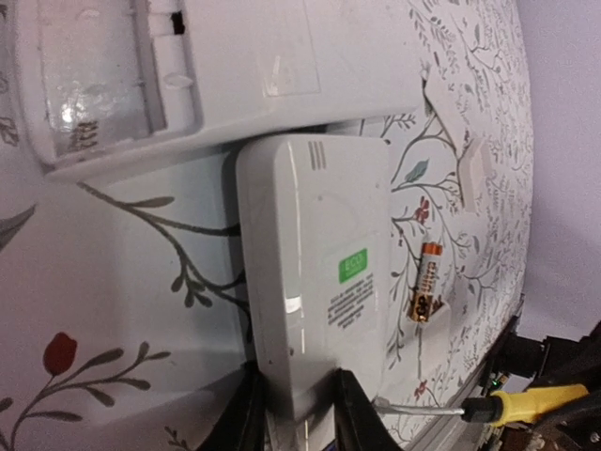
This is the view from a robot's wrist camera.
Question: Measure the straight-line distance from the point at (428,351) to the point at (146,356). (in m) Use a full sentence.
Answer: The estimated distance from the point at (146,356) to the point at (428,351) is 0.180 metres.

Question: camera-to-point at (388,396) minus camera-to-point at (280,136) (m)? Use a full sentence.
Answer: The point at (388,396) sits deeper in the scene than the point at (280,136), by 0.090 metres.

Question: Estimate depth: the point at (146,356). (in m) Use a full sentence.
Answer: Along the camera's viewing axis, the point at (146,356) is 0.071 metres out.

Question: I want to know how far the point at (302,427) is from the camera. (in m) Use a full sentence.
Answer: The estimated depth of the point at (302,427) from the camera is 0.084 metres.

